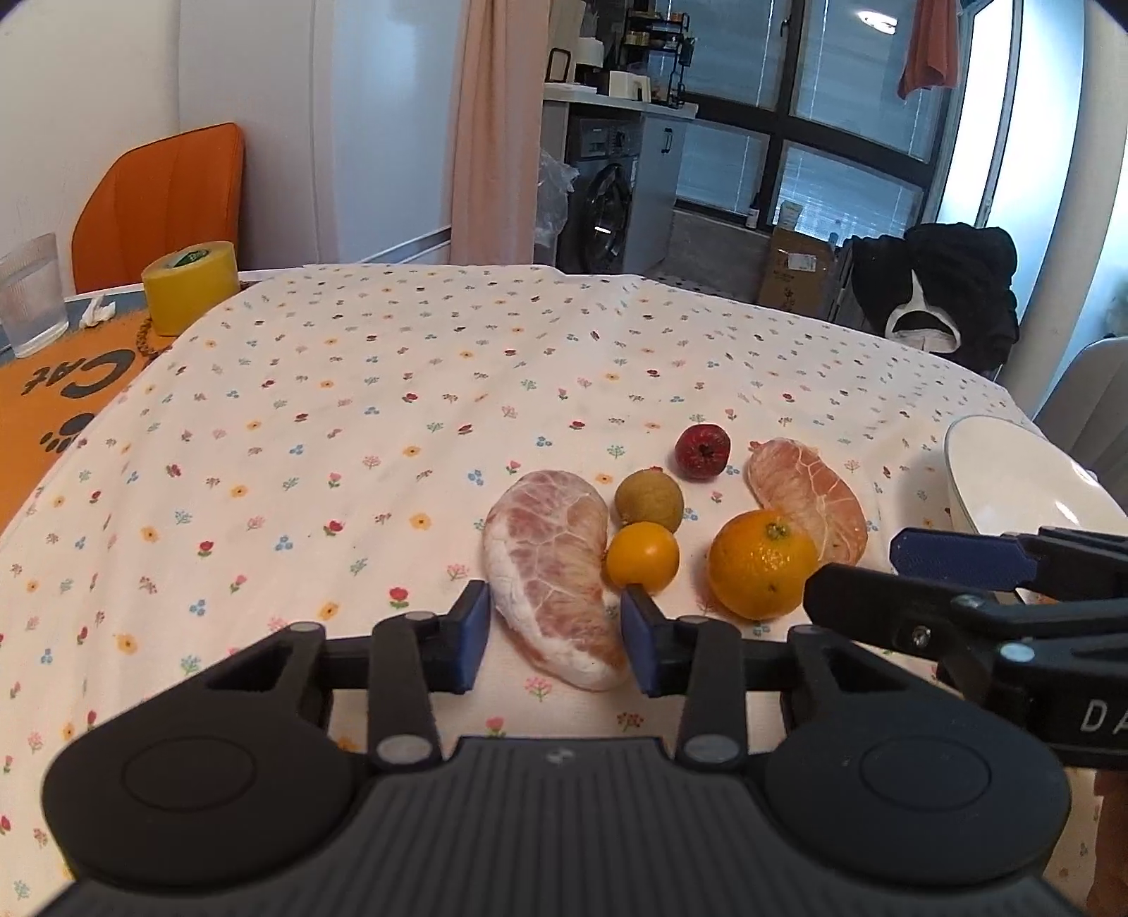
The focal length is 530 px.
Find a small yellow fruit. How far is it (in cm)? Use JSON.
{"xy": [648, 494], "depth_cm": 18.6}
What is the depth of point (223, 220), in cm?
65.4
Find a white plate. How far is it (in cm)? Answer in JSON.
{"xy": [1008, 479], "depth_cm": 22.8}
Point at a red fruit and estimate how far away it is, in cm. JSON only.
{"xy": [703, 447], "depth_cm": 22.0}
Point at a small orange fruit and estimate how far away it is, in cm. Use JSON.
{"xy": [761, 559], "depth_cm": 15.9}
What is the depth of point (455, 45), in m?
0.75
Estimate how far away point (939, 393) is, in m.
0.34
